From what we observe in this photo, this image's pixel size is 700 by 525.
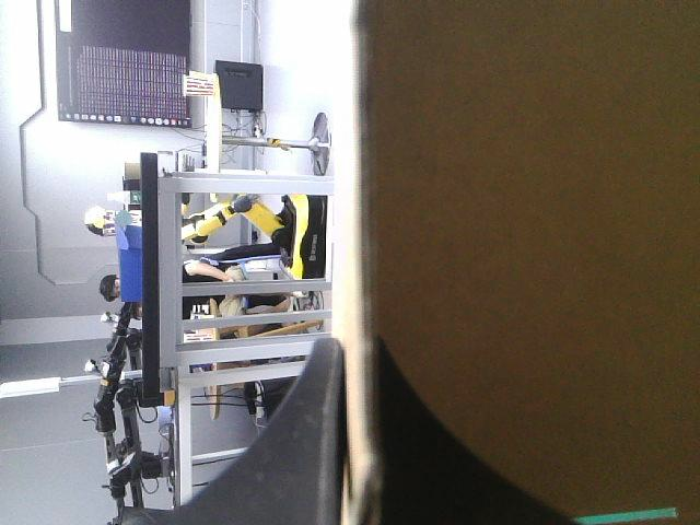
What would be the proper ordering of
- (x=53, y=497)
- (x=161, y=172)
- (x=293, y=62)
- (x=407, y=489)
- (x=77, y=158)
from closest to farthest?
(x=407, y=489), (x=161, y=172), (x=53, y=497), (x=293, y=62), (x=77, y=158)

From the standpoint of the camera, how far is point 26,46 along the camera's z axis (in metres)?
4.968

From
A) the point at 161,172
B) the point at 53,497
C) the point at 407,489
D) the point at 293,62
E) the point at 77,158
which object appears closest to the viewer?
the point at 407,489

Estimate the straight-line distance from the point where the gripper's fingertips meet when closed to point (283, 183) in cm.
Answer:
172.5

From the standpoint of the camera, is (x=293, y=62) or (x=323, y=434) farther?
(x=293, y=62)

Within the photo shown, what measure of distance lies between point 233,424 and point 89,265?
8.361 feet

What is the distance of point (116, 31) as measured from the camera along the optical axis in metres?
5.171

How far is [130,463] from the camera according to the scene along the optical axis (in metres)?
1.828

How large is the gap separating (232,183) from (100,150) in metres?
4.065

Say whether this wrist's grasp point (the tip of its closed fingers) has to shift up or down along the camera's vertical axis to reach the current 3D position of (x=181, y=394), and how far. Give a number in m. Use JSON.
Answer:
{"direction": "down", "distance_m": 0.481}

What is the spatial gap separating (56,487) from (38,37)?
3.862m

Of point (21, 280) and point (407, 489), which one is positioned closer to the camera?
point (407, 489)

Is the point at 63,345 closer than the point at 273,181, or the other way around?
the point at 273,181

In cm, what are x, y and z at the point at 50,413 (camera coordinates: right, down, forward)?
(-220.9, 133.9, 409.4)

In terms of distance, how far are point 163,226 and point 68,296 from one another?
417.2 cm

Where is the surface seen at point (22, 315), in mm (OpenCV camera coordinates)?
(-3004, 745, 5078)

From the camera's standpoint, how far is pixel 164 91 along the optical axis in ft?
17.485

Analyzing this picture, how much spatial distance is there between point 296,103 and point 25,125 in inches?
104.76

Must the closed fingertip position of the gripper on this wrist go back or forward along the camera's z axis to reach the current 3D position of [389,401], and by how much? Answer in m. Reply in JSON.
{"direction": "back", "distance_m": 0.032}

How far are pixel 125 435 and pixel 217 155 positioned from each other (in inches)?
71.00

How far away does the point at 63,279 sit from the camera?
516.2cm

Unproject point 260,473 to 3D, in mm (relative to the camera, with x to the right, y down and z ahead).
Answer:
(-11, 30, 69)

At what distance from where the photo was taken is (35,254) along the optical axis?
5.077 m

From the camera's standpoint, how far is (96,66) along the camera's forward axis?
5136mm

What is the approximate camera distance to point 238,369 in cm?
186.2

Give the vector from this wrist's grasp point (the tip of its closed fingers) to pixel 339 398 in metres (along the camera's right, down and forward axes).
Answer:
(-0.003, -0.004, -0.029)

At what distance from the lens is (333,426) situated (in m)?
0.082
